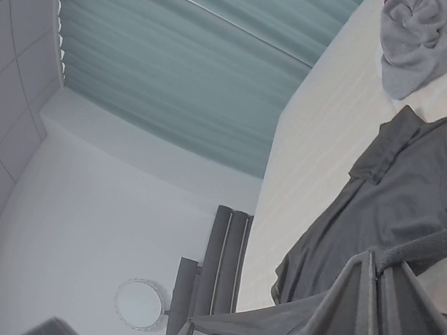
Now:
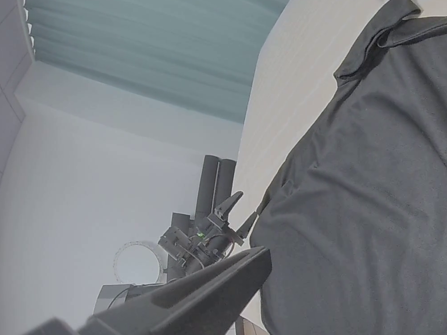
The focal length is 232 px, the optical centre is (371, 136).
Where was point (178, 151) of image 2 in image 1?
[192, 199]
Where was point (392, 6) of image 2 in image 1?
[400, 120]
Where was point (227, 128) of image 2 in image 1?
[243, 181]
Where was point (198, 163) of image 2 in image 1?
[211, 212]
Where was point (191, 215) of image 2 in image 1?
[200, 262]
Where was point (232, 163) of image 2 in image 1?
[245, 216]
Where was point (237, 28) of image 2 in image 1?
[260, 90]
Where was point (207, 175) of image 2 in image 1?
[218, 225]
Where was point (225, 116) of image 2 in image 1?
[242, 169]
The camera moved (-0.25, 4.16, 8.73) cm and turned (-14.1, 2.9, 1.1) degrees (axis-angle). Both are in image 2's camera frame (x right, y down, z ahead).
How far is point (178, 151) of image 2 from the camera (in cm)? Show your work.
Match in image 1: (192, 199)
Lens distortion: too large to triangulate
Depth ≈ 198.2 cm
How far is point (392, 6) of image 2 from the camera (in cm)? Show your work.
Match in image 1: (400, 120)
Lens distortion: too large to triangulate
Depth ≈ 27.3 cm
